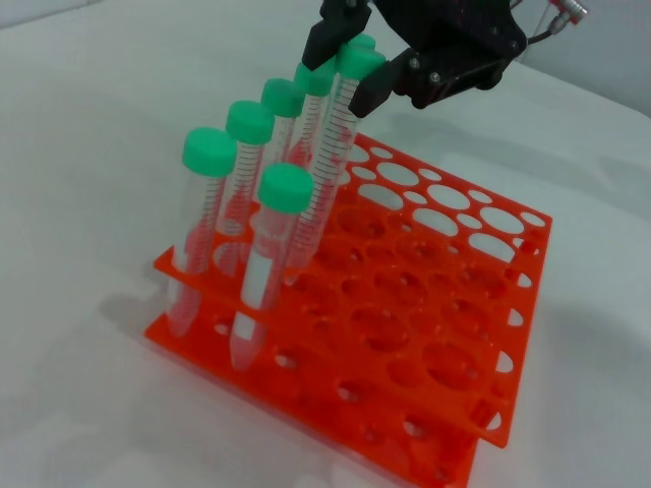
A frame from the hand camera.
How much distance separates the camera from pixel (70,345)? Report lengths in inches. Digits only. 11.7
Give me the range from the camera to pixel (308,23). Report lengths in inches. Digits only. 29.4
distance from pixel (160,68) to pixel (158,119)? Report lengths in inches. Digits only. 3.6
